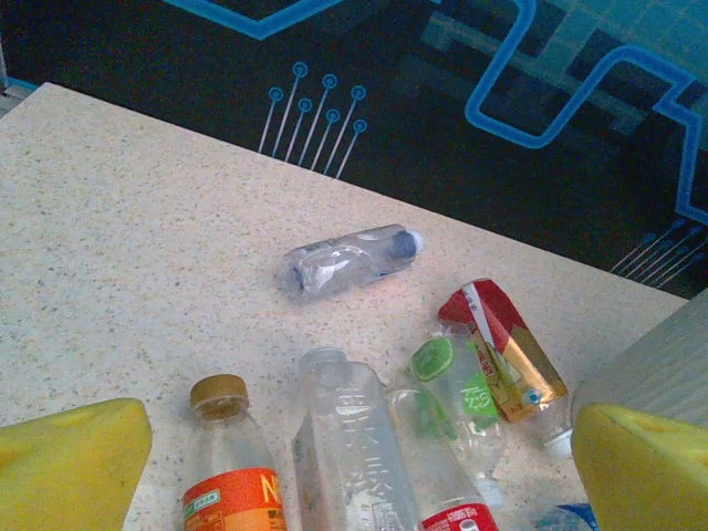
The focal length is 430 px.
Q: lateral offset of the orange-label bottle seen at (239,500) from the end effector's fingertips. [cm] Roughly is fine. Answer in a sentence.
The TCP must translate sideways to align with the orange-label bottle seen at (239,500), by 7 centimetres to the left.
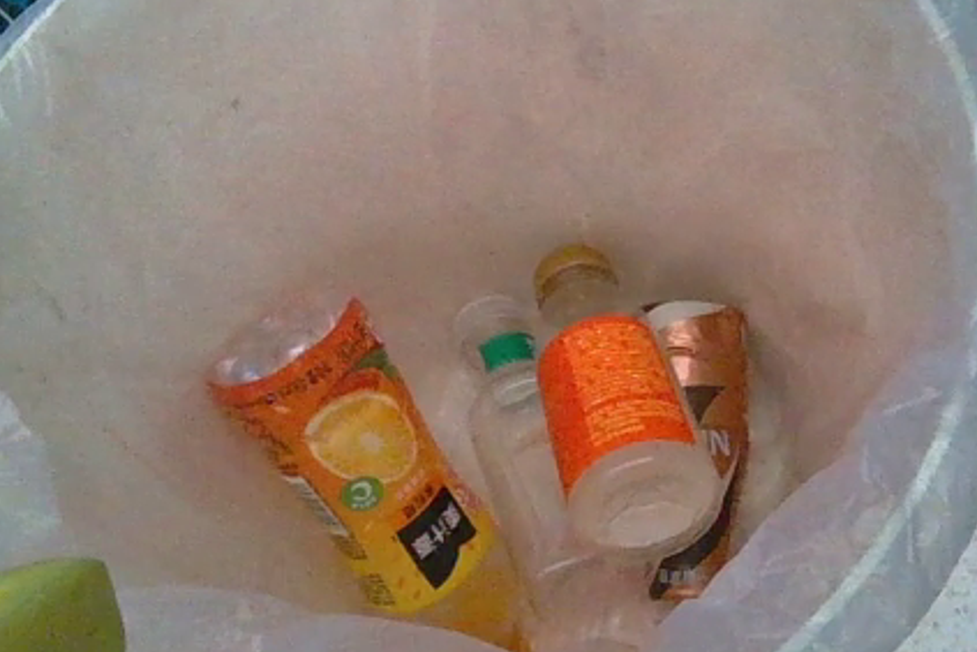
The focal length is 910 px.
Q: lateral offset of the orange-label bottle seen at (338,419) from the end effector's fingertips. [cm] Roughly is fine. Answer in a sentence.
The TCP must translate sideways to align with the orange-label bottle seen at (338,419), by 8 centimetres to the left.
